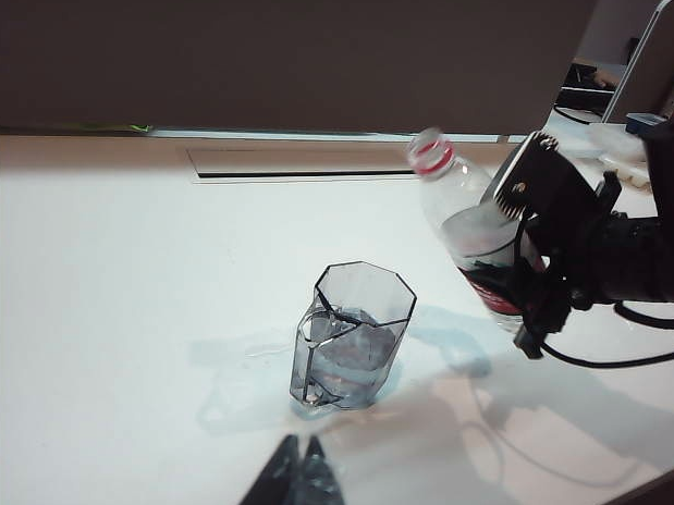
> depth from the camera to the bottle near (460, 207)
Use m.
0.359
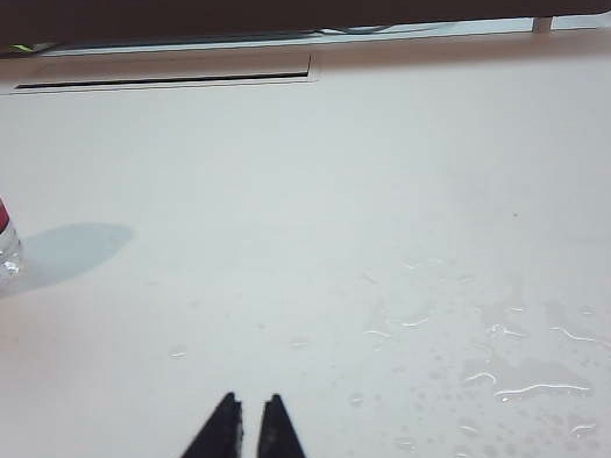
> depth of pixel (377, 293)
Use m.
0.318
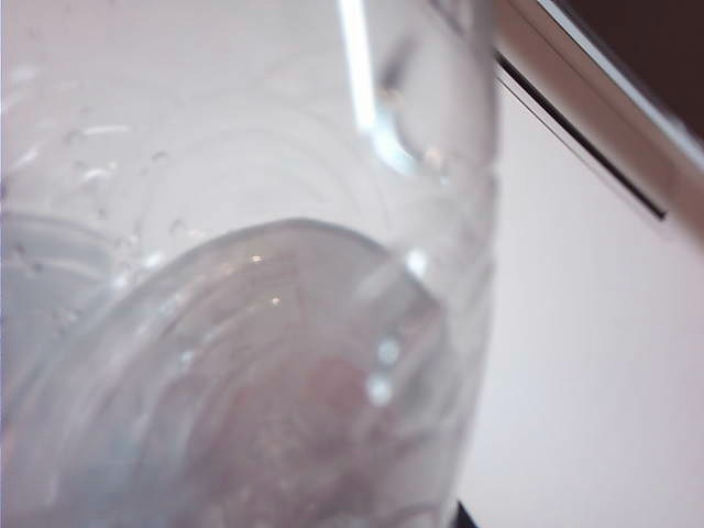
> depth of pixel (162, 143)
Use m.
0.243
